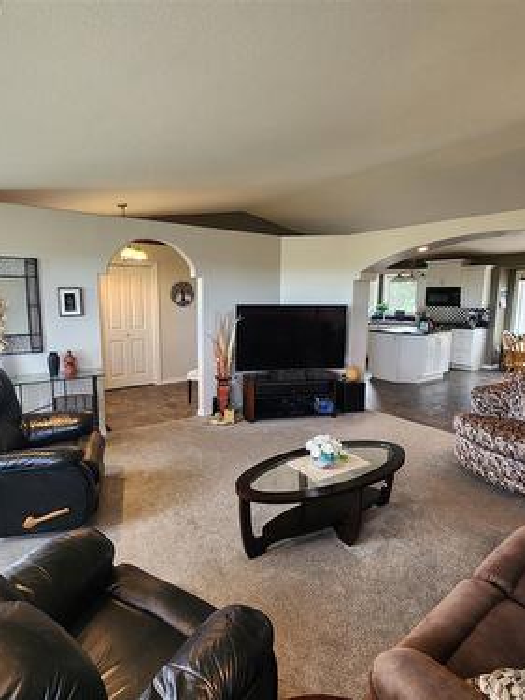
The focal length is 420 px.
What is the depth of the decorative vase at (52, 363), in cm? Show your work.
Endpoints: (53, 350), (53, 378)
Physical span: about 27.2 cm
Span in the image = 378 - 350 = 28 px
Distance from the camera = focal length * physical span / span in the image = 420 * 27.2 / 28 = 408.0 cm
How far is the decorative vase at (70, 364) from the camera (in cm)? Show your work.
Endpoints: (68, 350), (70, 378)
Physical span: about 29.0 cm
Span in the image = sqrt((70 - 68)^2 + (378 - 350)^2) = 28 px
Distance from the camera = focal length * physical span / span in the image = 420 * 29.0 / 28 = 435.0 cm
